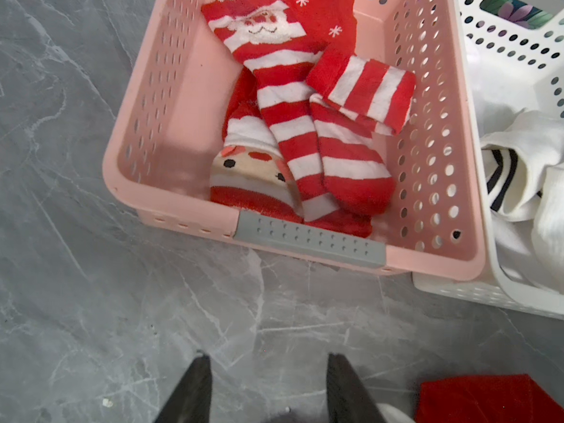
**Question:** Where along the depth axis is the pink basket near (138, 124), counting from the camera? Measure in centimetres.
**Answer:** Around 17.0cm.

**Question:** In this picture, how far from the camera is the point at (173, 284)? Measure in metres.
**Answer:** The point at (173, 284) sits about 0.216m away.

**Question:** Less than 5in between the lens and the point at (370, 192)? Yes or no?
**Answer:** no

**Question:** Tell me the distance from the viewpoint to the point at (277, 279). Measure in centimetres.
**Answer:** Approximately 23.7cm.

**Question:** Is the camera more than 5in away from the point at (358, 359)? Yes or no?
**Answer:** yes

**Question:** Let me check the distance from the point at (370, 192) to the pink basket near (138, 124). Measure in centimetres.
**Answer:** 17.2cm or so.

